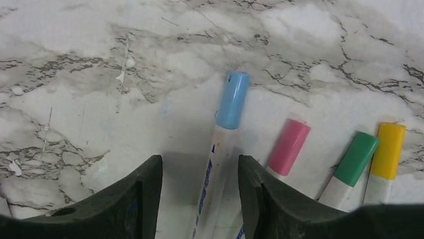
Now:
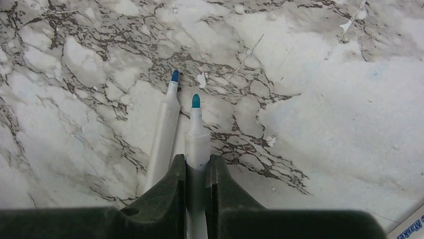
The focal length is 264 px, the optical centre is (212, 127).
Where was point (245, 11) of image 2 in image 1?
[23, 90]
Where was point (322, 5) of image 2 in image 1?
[91, 64]
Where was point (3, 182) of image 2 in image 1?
out of view
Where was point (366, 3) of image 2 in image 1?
[128, 50]
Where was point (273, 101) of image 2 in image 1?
[89, 165]
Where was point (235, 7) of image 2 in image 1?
[12, 89]
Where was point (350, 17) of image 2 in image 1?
[121, 68]
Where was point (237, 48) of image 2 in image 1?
[33, 128]
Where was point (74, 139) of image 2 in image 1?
out of view
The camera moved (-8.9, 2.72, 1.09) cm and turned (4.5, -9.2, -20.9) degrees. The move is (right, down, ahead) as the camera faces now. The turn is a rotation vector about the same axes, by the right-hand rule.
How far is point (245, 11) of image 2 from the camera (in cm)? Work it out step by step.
Match in image 1: (23, 90)
Lens distortion: small
Corrected for the turn = (23, 90) rotated by (-4.5, 9.2, 20.9) degrees = (101, 62)
Shift in x = 101 − 245 = -144 px
Pixels from centre = 101 − 212 = -111 px
Depth = (focal length × move right − pixels from centre × move ahead) / shift = (264 × (-8.9) − (-111) × 1.09) / (-144) = (-2349.6 − (-120.99)) / (-144) = -2228.61 / (-144) = 15.5 cm
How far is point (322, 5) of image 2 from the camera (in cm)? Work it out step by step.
Match in image 1: (91, 64)
Lens distortion: small
Corrected for the turn = (91, 64) rotated by (-4.5, 9.2, 20.9) degrees = (164, 59)
Shift in x = 164 − 322 = -158 px
Pixels from centre = 164 − 212 = -48 px
Depth = (focal length × move right − pixels from centre × move ahead) / shift = (264 × (-8.9) − (-48) × 1.09) / (-158) = (-2349.6 − (-52.32)) / (-158) = -2297.28 / (-158) = 14.5 cm
